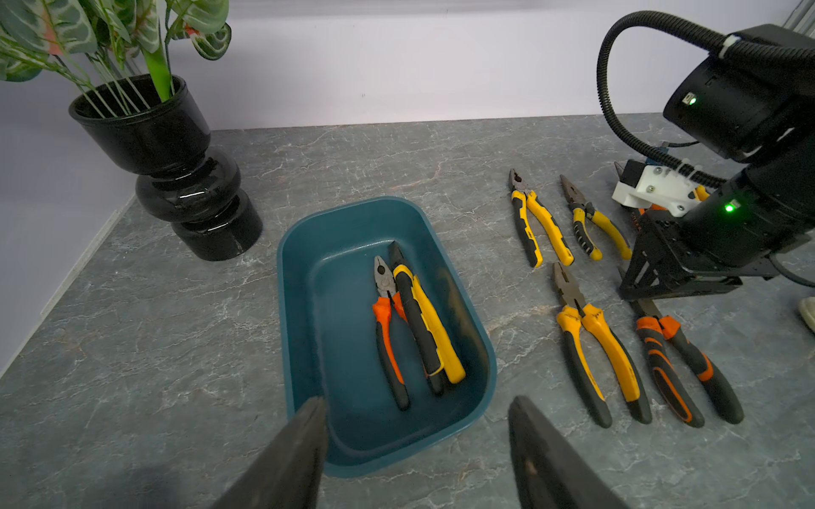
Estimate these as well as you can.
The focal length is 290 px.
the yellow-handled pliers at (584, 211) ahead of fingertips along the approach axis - 32 centimetres
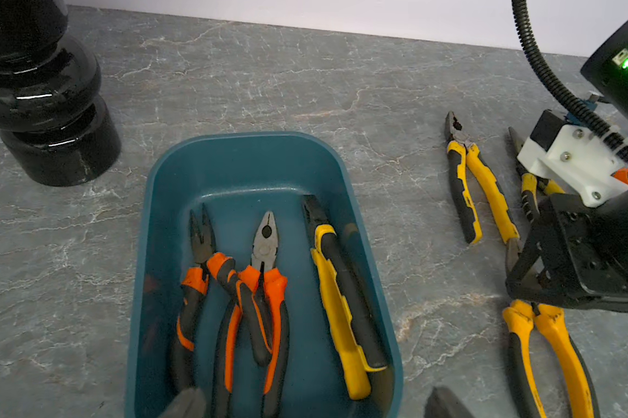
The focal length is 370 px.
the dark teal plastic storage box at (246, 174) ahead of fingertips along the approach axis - 27 centimetres
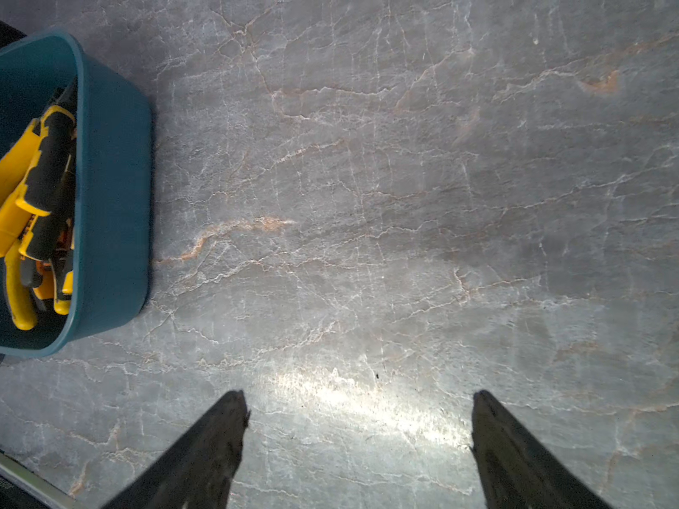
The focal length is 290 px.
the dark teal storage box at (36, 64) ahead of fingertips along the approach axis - 24 centimetres
